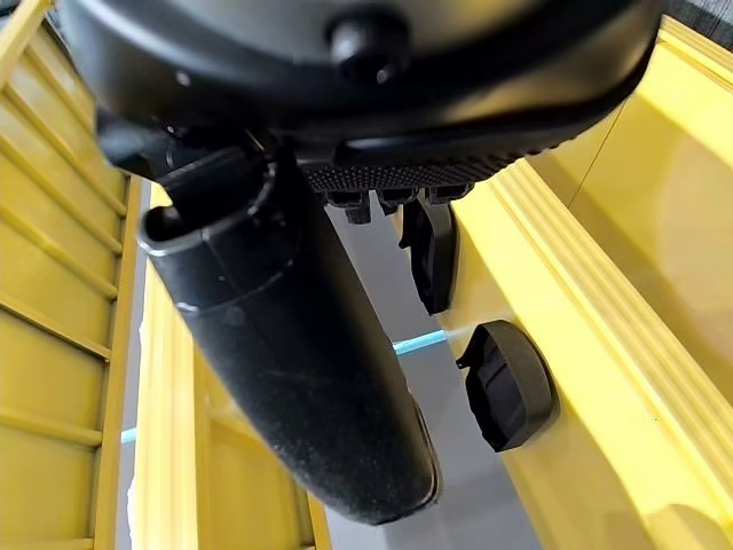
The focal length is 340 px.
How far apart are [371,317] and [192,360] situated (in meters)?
0.311

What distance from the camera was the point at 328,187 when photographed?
3.27 inches

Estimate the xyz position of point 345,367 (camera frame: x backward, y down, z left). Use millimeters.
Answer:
(-66, 16, 4)

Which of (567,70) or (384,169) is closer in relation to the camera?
(567,70)

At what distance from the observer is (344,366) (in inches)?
2.61

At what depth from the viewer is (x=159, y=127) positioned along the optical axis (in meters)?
0.050

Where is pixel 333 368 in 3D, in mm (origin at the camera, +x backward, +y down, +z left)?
(-66, 16, 6)

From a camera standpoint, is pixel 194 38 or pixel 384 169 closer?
pixel 194 38

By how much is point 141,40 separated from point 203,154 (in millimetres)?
15

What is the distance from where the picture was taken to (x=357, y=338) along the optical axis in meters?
0.068

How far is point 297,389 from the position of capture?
0.066 meters

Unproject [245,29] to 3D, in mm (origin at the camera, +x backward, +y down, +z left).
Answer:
(-41, -31, 14)

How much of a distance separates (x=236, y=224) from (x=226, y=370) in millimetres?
28

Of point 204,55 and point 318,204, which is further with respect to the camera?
point 318,204

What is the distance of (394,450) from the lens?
7.7cm

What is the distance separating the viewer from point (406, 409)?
79 millimetres

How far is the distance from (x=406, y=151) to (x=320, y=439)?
5.9cm

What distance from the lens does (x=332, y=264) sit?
64 mm

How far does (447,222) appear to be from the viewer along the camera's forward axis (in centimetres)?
52.1

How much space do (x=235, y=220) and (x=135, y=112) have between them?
20 mm
